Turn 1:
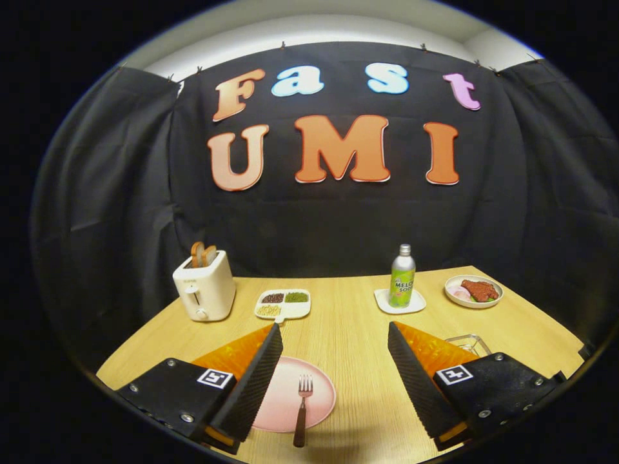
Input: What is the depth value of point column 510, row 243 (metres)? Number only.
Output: 0.662
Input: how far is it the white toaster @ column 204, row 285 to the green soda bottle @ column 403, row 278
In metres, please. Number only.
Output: 0.490
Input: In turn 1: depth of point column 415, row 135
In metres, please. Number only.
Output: 0.668
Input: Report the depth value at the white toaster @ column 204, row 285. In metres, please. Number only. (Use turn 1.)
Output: 0.463
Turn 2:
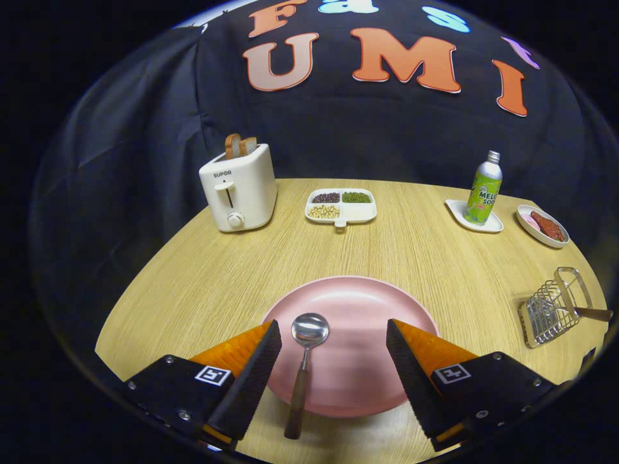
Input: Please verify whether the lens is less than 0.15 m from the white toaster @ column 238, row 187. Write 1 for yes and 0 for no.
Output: 0
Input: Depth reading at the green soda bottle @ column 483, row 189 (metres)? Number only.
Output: 0.321
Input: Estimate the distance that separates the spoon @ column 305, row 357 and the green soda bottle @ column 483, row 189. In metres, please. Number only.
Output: 0.469
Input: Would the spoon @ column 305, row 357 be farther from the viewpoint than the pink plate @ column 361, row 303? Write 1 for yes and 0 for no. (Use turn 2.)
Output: 0
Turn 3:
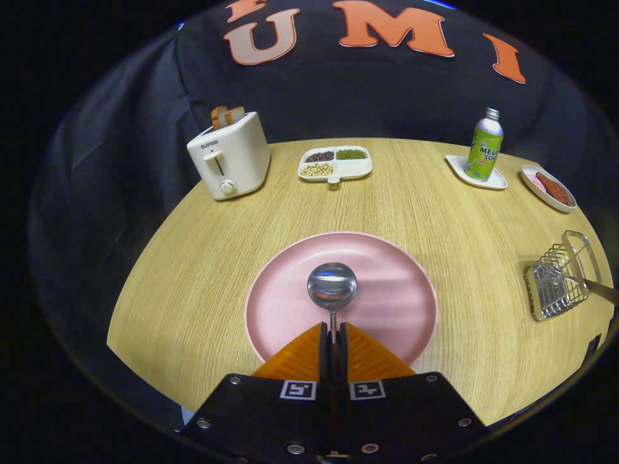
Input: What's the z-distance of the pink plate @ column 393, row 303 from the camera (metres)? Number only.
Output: 0.209
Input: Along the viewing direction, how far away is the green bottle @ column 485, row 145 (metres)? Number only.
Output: 0.271
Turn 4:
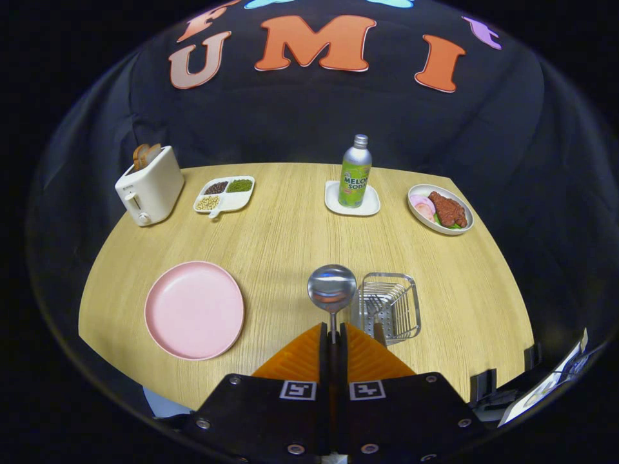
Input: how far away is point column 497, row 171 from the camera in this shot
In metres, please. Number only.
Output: 0.578
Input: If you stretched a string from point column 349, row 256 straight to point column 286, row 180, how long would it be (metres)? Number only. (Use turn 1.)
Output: 0.427
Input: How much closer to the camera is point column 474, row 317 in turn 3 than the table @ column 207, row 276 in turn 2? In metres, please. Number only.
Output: 0.174
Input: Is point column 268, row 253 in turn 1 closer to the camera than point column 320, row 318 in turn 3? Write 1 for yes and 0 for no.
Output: 0
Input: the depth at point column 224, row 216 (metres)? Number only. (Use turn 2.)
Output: 0.414
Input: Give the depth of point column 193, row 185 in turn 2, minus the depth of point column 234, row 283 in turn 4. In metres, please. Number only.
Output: 0.489
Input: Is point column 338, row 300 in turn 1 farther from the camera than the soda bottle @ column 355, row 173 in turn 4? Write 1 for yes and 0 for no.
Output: 1
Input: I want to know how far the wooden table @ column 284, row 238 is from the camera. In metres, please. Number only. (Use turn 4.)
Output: 0.432
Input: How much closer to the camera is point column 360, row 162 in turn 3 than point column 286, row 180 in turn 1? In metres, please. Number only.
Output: 0.369
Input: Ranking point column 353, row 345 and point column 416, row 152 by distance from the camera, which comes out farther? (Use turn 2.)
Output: point column 416, row 152
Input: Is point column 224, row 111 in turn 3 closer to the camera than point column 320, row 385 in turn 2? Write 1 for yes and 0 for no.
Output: 0
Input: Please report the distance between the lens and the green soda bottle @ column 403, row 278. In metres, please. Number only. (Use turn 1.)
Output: 0.468
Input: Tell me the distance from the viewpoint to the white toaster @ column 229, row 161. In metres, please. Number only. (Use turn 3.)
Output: 0.364
